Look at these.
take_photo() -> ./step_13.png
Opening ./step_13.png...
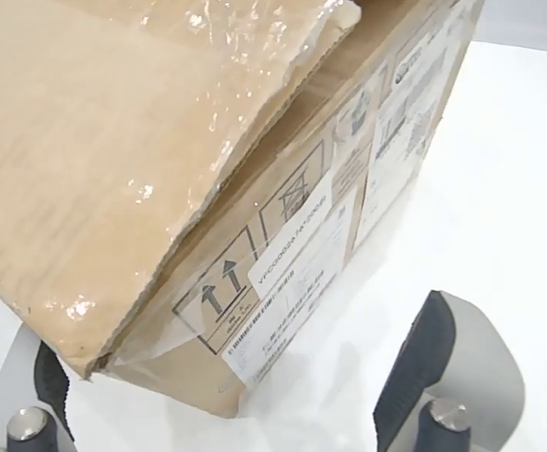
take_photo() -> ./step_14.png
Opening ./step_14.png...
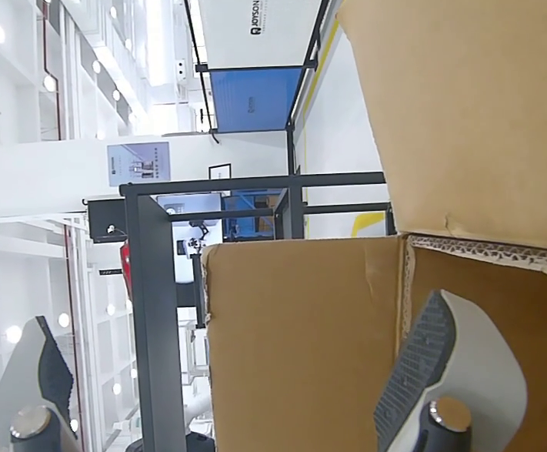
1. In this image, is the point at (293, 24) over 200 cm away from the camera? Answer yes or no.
yes
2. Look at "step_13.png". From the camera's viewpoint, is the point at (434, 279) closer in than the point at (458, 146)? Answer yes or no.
yes
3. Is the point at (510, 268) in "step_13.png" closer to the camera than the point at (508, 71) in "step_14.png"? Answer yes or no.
no
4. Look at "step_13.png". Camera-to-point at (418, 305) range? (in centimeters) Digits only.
25.7
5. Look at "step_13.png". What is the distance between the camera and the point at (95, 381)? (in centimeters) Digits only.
24.4
